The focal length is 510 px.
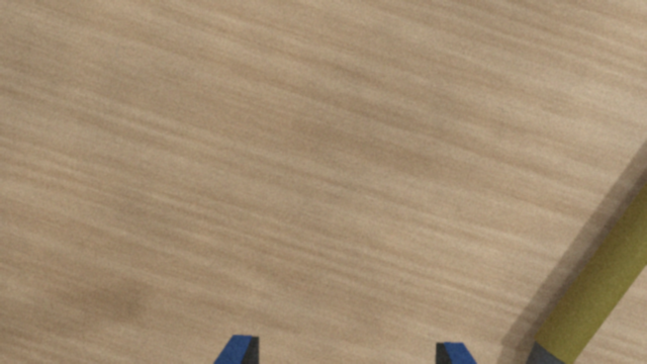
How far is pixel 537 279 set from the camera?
23.9cm

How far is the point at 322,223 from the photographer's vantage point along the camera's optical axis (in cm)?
24.0

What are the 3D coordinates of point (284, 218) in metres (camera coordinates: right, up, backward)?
(-0.018, -0.017, -0.241)

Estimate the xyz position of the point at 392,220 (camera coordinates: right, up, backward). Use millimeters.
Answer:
(32, -18, -239)

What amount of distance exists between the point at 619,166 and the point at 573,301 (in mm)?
65

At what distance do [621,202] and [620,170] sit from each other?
0.015m

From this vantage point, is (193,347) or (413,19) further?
(193,347)

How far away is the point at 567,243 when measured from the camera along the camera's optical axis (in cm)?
23.7

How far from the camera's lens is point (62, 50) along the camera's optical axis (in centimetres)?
23.5

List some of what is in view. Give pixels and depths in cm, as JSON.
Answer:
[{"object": "marker", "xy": [595, 289], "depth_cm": 22.1}]

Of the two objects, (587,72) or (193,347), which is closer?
(587,72)

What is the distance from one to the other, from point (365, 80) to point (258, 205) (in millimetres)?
76

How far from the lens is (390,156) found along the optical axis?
9.27 inches

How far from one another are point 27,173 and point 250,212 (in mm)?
107

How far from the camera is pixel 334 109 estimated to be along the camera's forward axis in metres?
0.234

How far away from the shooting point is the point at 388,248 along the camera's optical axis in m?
0.240

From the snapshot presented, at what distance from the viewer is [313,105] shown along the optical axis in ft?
0.768
